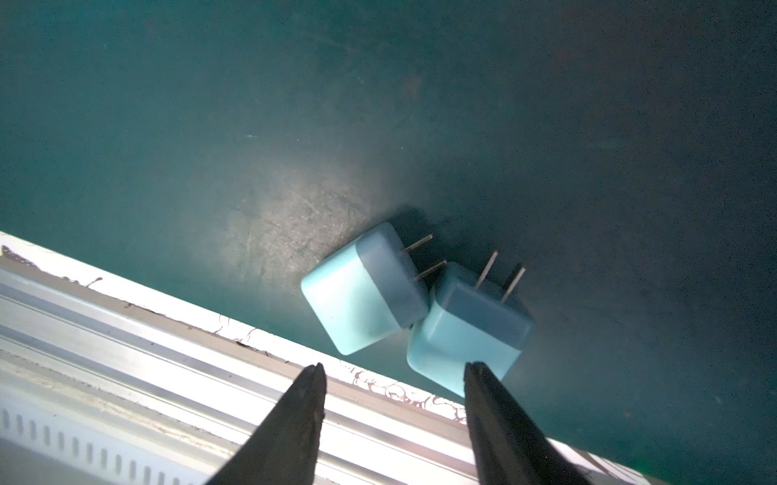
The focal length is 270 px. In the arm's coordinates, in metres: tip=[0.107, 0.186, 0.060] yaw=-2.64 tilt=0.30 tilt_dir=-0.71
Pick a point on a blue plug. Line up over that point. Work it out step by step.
Blue plug: pixel (466, 336)
Where the gripper would land: (405, 340)
Gap right in the image ~ 0.027 m
Gap up in the image ~ 0.007 m
Image right, in the arm's axes = (cos(yaw), sin(yaw)) = (cos(-2.64), sin(-2.64)) = (-0.877, -0.481)
Image up, in the arm's axes = (-sin(yaw), cos(yaw)) = (0.481, -0.877)
Move = gap right * image right + gap up * image up = 0.027 * (-0.877, -0.481) + 0.007 * (0.481, -0.877) = (-0.020, -0.019) m
New position = tip + move = (0.107, 0.186) + (-0.020, -0.019) = (0.087, 0.167) m
Distance to move = sqrt((-0.020)**2 + (-0.019)**2) = 0.028 m
Lined up before moving (within 0.02 m)? 0.028 >= 0.02, so no
